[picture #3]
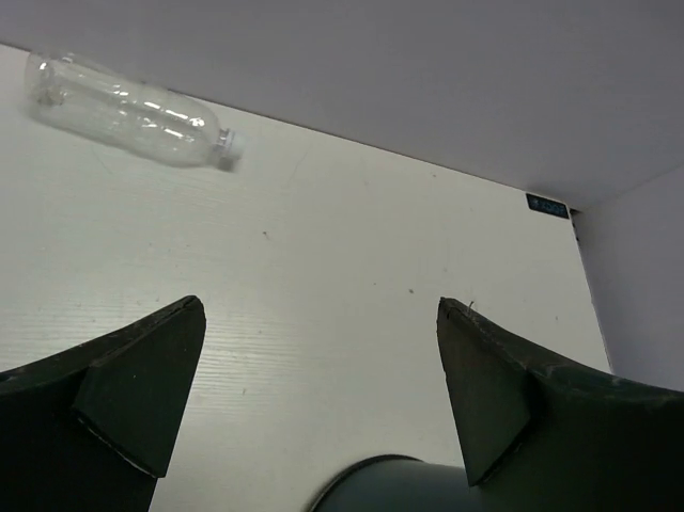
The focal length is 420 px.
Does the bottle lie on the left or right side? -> Left
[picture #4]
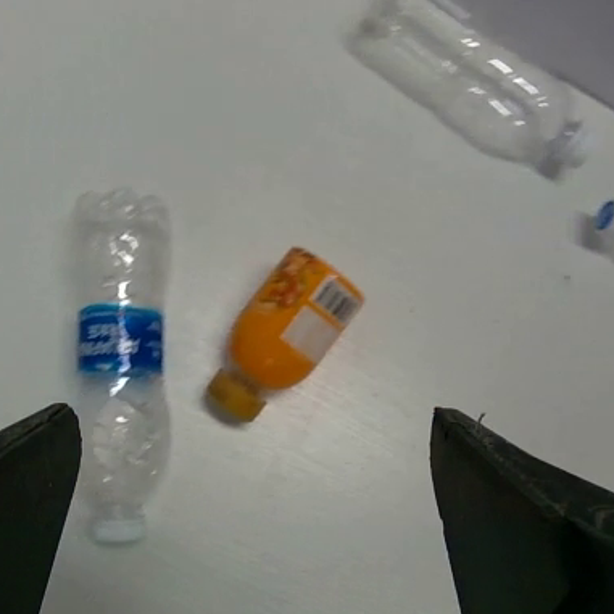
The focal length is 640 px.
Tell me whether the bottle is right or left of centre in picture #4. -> Left
